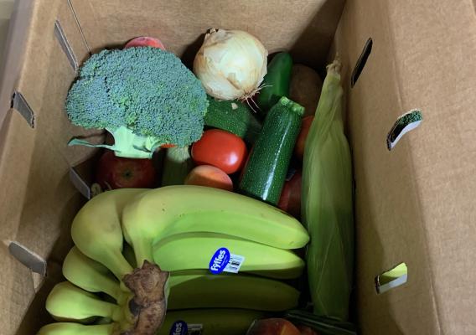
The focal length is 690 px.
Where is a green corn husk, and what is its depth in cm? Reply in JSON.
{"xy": [329, 203], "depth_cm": 74.8}
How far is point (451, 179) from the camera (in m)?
0.599
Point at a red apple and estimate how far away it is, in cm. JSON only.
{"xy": [124, 172], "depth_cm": 80.8}
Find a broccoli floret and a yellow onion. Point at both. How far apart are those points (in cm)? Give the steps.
Broccoli floret: at (137, 100), depth: about 74.8 cm
Yellow onion: at (230, 64), depth: about 80.5 cm
Offset across the image: about 11.1 cm
Depth offset = 80.5 - 74.8 = 5.7 cm
Total distance = sqrt(offset across the image^2 + depth offset^2) = sqrt(11.1^2 + 5.7^2) = 12.5 cm
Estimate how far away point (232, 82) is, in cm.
81.5
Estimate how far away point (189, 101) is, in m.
0.779
